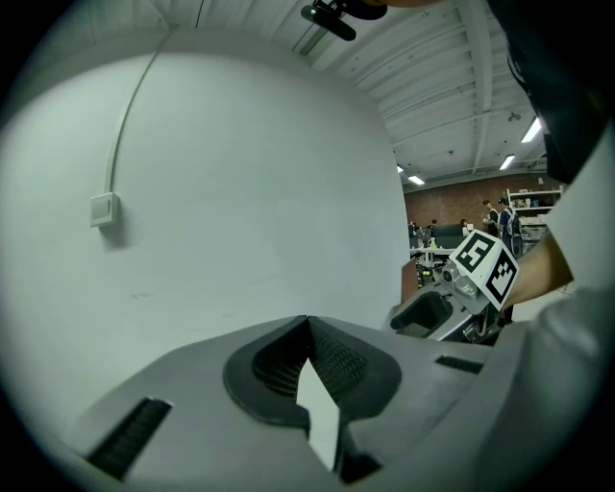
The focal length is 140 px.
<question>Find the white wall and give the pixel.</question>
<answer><241, 193></answer>
